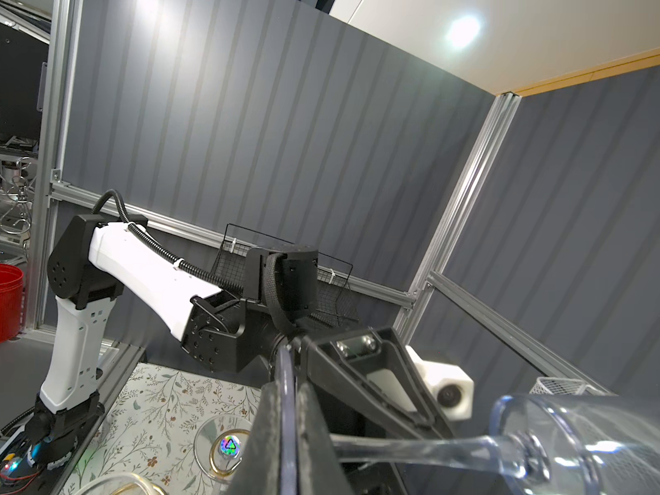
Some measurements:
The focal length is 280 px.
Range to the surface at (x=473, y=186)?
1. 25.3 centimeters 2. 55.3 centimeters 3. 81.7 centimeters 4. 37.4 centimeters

3.

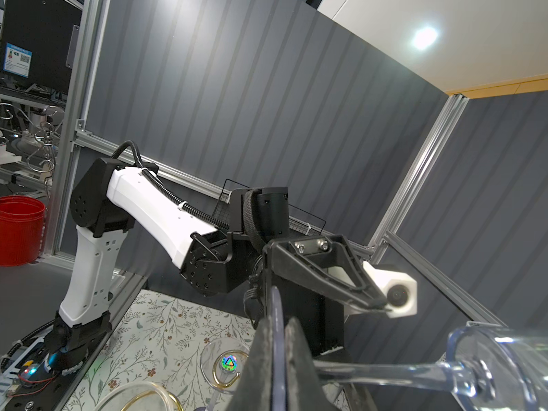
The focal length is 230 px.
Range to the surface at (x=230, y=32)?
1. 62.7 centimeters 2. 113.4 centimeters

1.

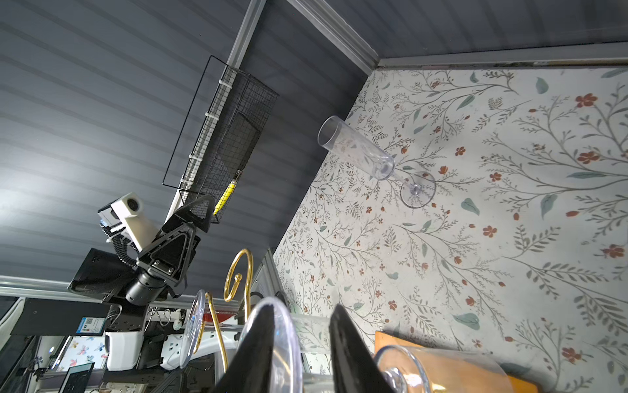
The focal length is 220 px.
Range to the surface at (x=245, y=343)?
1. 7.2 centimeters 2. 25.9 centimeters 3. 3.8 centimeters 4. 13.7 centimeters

1.

